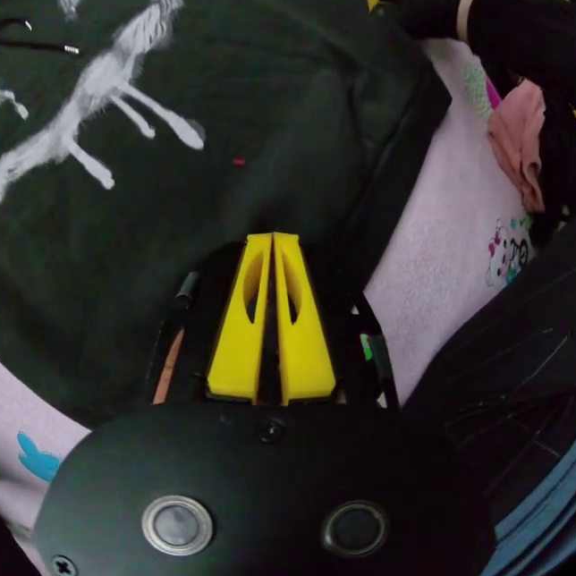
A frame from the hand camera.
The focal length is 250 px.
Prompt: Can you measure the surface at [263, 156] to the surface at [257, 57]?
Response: 10.8 centimetres.

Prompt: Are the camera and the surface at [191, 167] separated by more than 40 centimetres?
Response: No.

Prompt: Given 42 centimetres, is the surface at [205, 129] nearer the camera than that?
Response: Yes.

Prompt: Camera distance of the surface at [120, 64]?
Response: 13.7 centimetres.

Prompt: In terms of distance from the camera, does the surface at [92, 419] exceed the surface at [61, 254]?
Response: Yes.

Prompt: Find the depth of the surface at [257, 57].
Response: 17.3 centimetres.

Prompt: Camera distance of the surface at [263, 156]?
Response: 19.5 centimetres.

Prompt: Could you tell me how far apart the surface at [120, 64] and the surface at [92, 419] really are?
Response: 35.5 centimetres.

